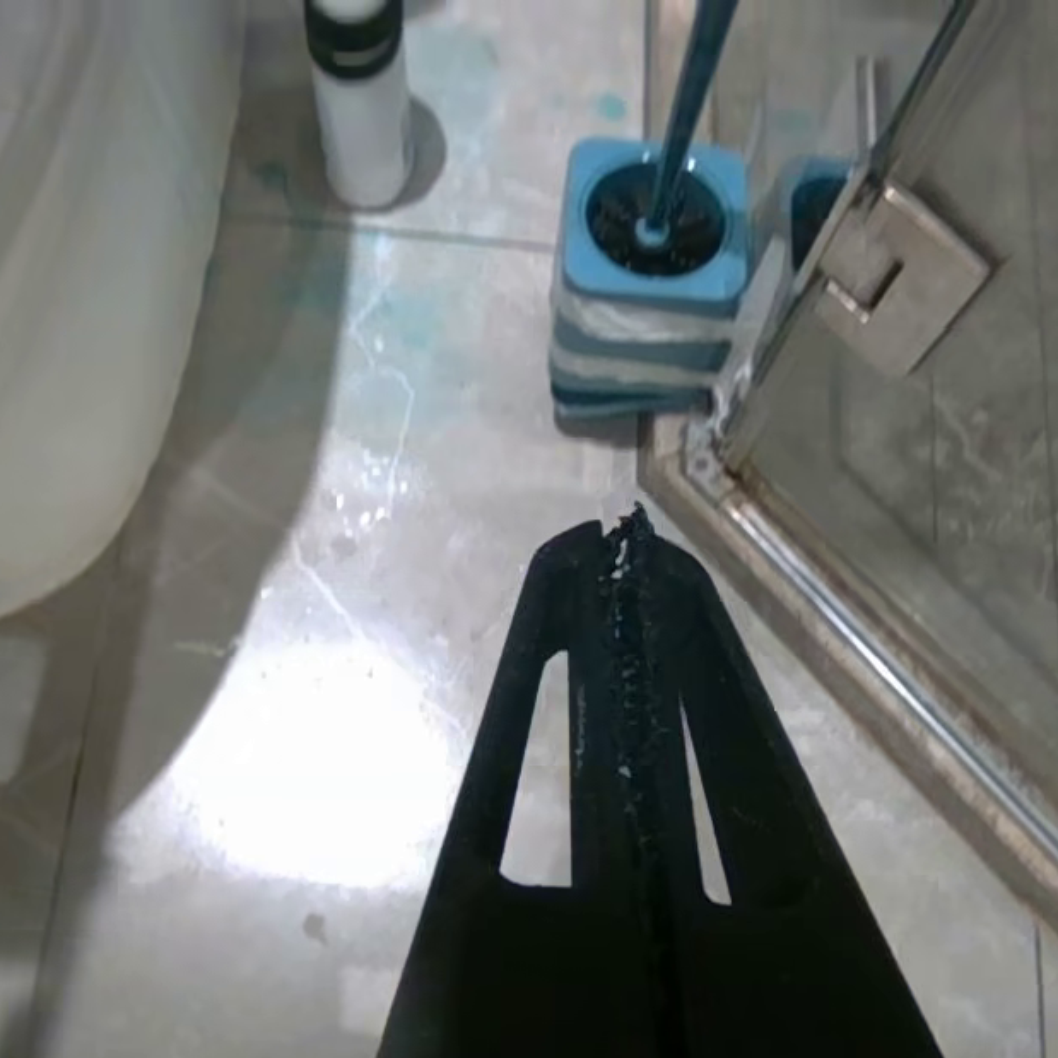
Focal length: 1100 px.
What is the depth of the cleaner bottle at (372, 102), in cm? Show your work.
Actual size ≈ 5.9 cm
Opposite edges: (316, 107), (408, 99)
Size in the image = √((408 - 316)² + (107 - 99)²) = 92 px
Distance = focal length · actual size / size in the image = 1100 · 5.9 / 92 = 70.5 cm
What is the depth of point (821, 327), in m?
0.510
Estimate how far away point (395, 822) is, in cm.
67.4
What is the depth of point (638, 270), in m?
0.602
